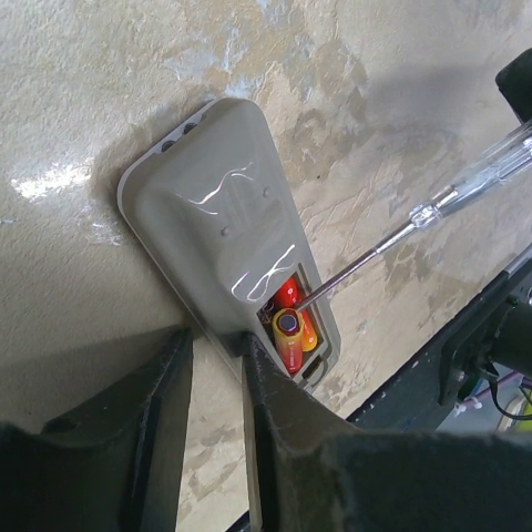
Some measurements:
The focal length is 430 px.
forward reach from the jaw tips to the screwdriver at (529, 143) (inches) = 1.6
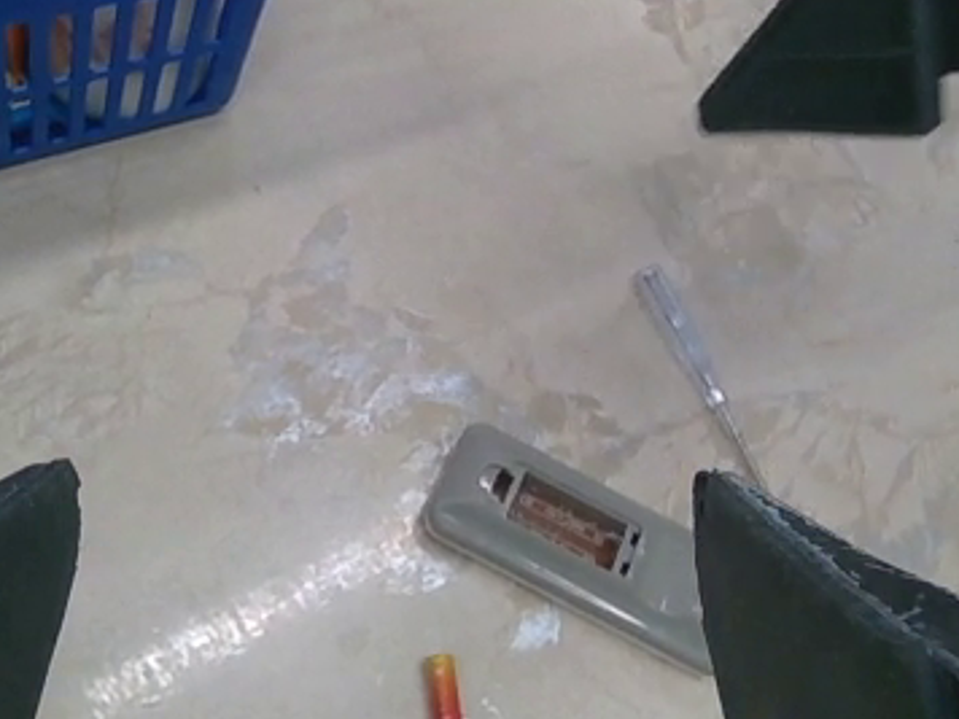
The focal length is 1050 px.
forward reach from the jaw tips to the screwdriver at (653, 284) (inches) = 10.1
